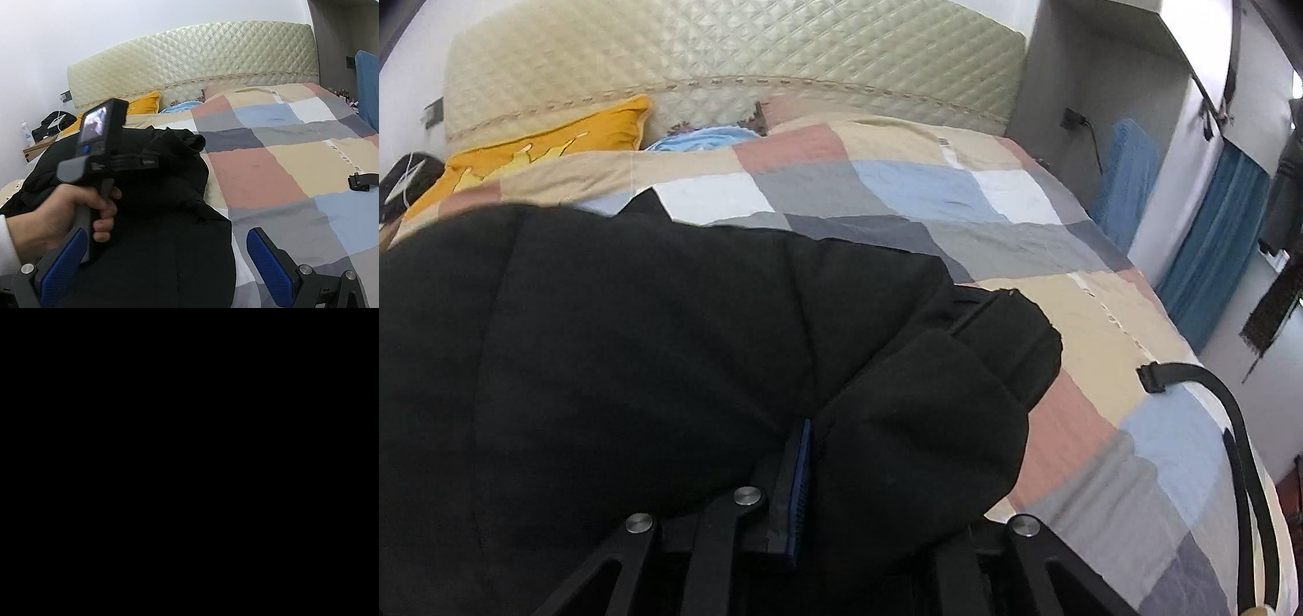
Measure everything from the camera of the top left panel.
Judging by depth only, is the spot at pixel (198,179) nearer to the viewer than the coat located at (144,279)?
Answer: nope
How far do you reckon the coat located at (144,279) is from the spot at pixel (254,195)? No need to be exact.
Answer: 0.27 metres
How much distance separates the camera from the spot at pixel (145,157)? No need to be exact.
Answer: 0.25 metres
How much further away from here is the spot at pixel (59,122) than the spot at pixel (254,195)? No need to be exact.
Answer: 0.89 metres
Between the spot at pixel (145,157) and the spot at pixel (59,122), what's the distance? No need to be exact.
Answer: 1.43 metres
Estimate the distance that separates the spot at pixel (225,120) and the spot at pixel (223,259). No need to be exact.
Answer: 0.62 metres
I'm trying to tell which is farther from the camera, the spot at pixel (258,40) or the spot at pixel (225,120).
Answer: the spot at pixel (258,40)
